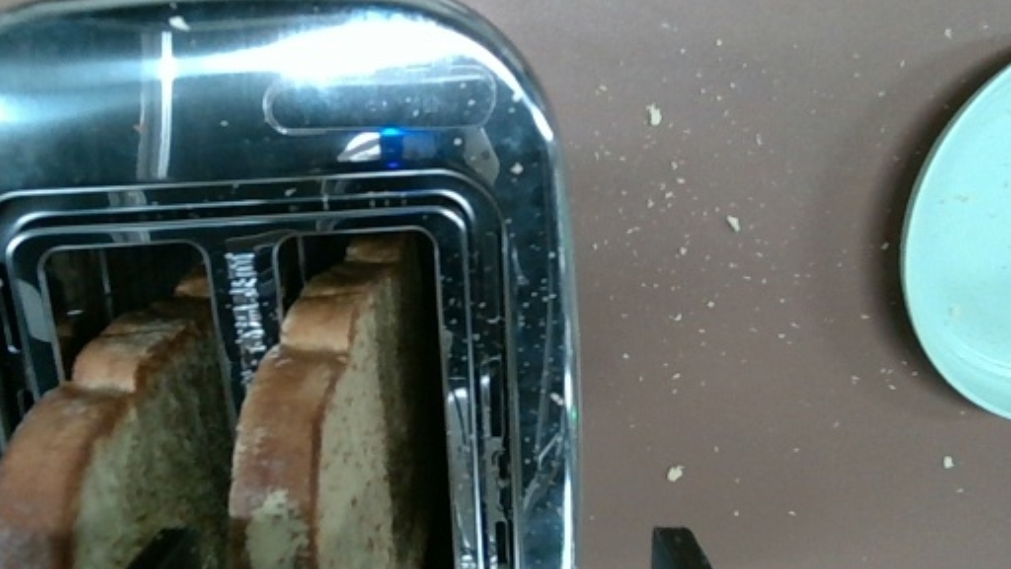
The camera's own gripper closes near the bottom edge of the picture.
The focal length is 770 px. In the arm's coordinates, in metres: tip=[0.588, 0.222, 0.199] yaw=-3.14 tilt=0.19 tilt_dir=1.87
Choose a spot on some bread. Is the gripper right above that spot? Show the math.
Bread: at (340, 409)
Where the gripper would land: (428, 423)
Error right in the image ≈ -0.018 m
Error up in the image ≈ 0.030 m
Image right, in the arm's axes = (cos(yaw), sin(yaw)) = (cos(-3.14), sin(-3.14)) = (-1.000, -0.002)
Image up, in the arm's axes = (-sin(yaw), cos(yaw)) = (0.002, -1.000)
Move = error right × image right + error up × image up = -0.018 × (-1.000, -0.002) + 0.030 × (0.002, -1.000) = (0.018, -0.030) m
New position = tip + move = (0.588, 0.222) + (0.018, -0.030) = (0.606, 0.192) m
Distance to move = √(0.018² + (-0.030)²) = 0.035 m
Lined up (within 0.02 m)? 0.035 ≥ 0.02, so no
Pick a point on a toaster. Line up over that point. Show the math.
Toaster: at (168, 119)
Where the gripper would land: (428, 423)
Error right in the image ≈ -0.053 m
Error up in the image ≈ 0.089 m
Image right, in the arm's axes = (cos(yaw), sin(yaw)) = (cos(-3.14), sin(-3.14)) = (-1.000, -0.002)
Image up, in the arm's axes = (-sin(yaw), cos(yaw)) = (0.002, -1.000)
Move = error right × image right + error up × image up = -0.053 × (-1.000, -0.002) + 0.089 × (0.002, -1.000) = (0.053, -0.089) m
New position = tip + move = (0.588, 0.222) + (0.053, -0.089) = (0.641, 0.133) m
Distance to move = √(0.053² + (-0.089)²) = 0.104 m
Lined up already (within 0.02 m)? 0.104 ≥ 0.02, so no
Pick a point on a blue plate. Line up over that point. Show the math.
Blue plate: at (1004, 228)
Where the gripper would land: (428, 423)
Error right in the image ≈ 0.285 m
Error up in the image ≈ 0.014 m
Image right, in the arm's axes = (cos(yaw), sin(yaw)) = (cos(-3.14), sin(-3.14)) = (-1.000, -0.002)
Image up, in the arm's axes = (-sin(yaw), cos(yaw)) = (0.002, -1.000)
Move = error right × image right + error up × image up = 0.285 × (-1.000, -0.002) + 0.014 × (0.002, -1.000) = (-0.285, -0.015) m
New position = tip + move = (0.588, 0.222) + (-0.285, -0.015) = (0.303, 0.207) m
Distance to move = √((-0.285)² + (-0.015)²) = 0.285 m
Lined up already (within 0.02 m)? 0.285 ≥ 0.02, so no
